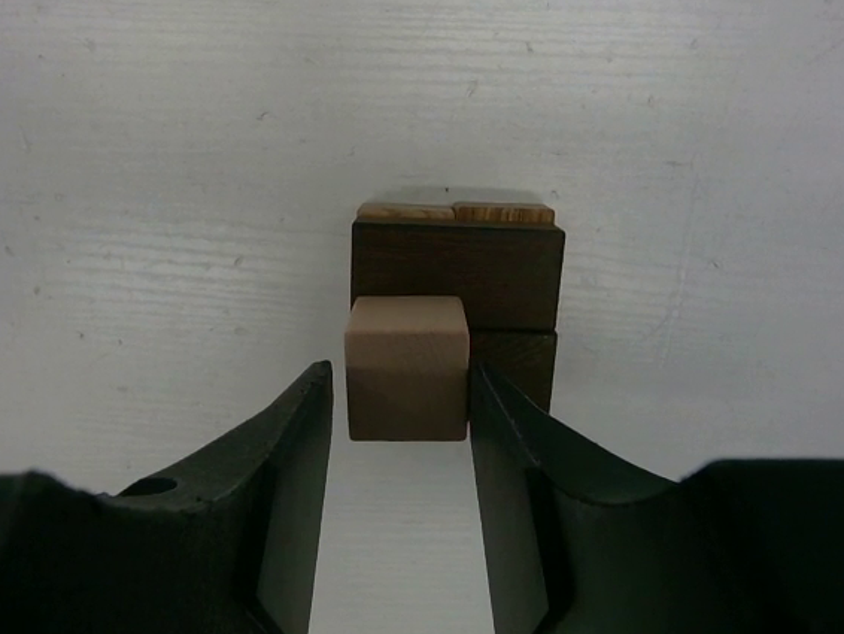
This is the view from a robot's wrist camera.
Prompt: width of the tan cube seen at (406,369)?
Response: ~3.0 cm

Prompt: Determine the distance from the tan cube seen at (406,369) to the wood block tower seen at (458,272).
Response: ~3.4 cm

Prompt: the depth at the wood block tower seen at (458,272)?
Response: ~16.3 cm

